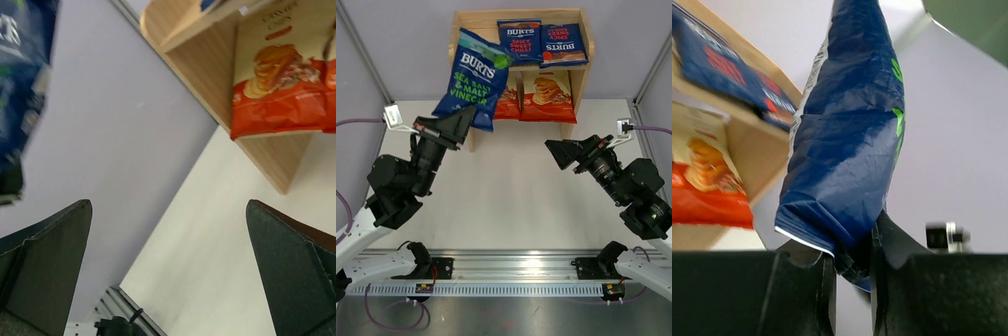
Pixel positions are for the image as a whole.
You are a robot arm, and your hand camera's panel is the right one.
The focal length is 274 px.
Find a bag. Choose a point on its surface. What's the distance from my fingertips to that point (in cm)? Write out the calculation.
Where the fingertips would meet: pixel (857, 206), depth ≈ 14.9 cm
Bag: pixel (845, 133), depth ≈ 9.5 cm
Forward = object depth − fingertip depth = 9.5 − 14.9 = -5.4 cm
Right of the fingertips ≈ -0.3 cm
Down from the fingertips ≈ -3.2 cm
Distance = √(forward² + right² + down²) = √((-5.4)² + (-0.3)² + (-3.2)²) = 6.3 cm
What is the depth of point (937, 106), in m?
0.860
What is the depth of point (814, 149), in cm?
9.3
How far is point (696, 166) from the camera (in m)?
0.449
